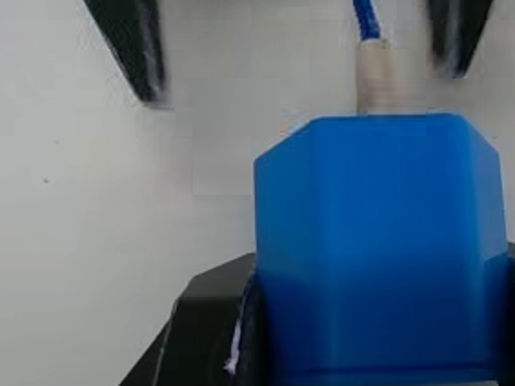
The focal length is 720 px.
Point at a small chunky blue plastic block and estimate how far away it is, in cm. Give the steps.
Pixel: (379, 206)
Edges: (377, 117), (385, 385)
Size in the image = sqrt((385 - 377)^2 + (385 - 117)^2) = 268 px
Real size: about 3.0 cm
Depth = focal length * real size / size in the image = 720 * 3.0 / 268 = 8.1 cm
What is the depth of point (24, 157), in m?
0.105
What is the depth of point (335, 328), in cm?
7.7
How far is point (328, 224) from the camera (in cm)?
7.8
